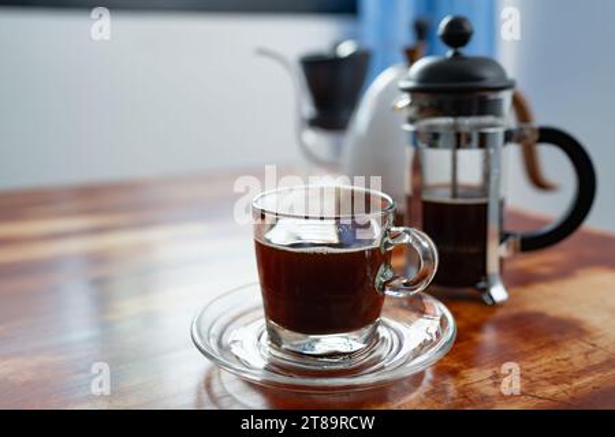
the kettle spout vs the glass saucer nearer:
The glass saucer.
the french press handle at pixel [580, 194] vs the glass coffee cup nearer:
The glass coffee cup.
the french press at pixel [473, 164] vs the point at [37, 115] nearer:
The french press at pixel [473, 164].
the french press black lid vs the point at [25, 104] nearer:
The french press black lid.
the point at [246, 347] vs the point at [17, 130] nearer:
The point at [246, 347].
